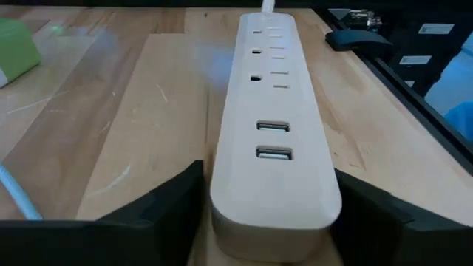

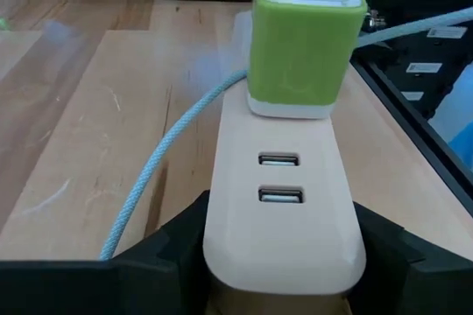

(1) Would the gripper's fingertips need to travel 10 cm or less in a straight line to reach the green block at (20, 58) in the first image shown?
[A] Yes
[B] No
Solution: B
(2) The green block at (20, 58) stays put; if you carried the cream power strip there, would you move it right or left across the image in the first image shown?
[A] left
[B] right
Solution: A
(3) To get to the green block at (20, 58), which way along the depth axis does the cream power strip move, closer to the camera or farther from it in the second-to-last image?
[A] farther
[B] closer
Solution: A
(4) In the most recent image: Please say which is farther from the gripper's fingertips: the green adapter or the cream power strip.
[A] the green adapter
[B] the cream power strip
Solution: A
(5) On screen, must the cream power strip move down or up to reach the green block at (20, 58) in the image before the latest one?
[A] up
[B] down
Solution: A
